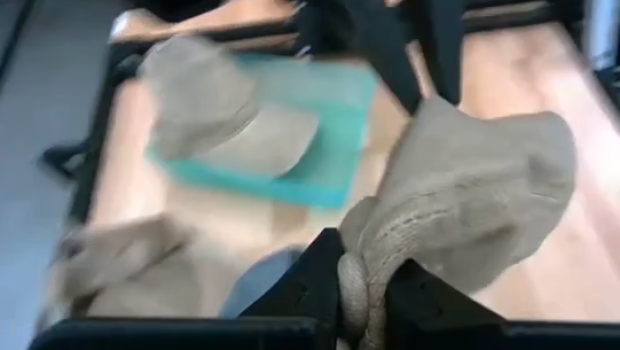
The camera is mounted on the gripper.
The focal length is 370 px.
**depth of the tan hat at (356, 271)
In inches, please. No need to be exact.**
About 3 inches

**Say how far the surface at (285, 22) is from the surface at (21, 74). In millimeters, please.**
About 2075 millimeters

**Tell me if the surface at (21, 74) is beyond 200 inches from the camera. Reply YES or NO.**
NO

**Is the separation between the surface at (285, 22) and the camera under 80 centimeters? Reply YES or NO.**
YES

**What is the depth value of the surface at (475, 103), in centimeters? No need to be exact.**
About 53 centimeters

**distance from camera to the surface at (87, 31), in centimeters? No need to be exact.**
About 214 centimeters

